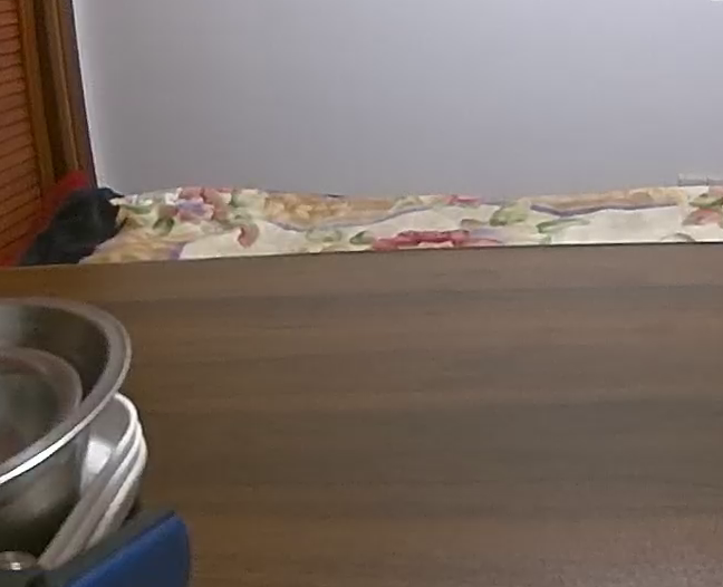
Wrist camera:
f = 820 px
Depth of the table at (575, 393) from the viewer? Give it in meters. -> 0.37 meters
Is the gap between the camera and the surface at (36, 19) smaller than 0.9 meters? Return a boolean. -> False
Find the distance between the surface at (694, 483) and the camera. Give it in meters. -> 0.29 meters
Does the surface at (433, 79) sit beyond the 5.1 meters mark from the camera? Return a boolean. -> False
Is the surface at (256, 171) set back farther from the camera than the surface at (1, 232)? Return a boolean. -> True
How much farther away does the surface at (420, 212) sit than the surface at (292, 265)? Give it in meters. -> 1.01 meters
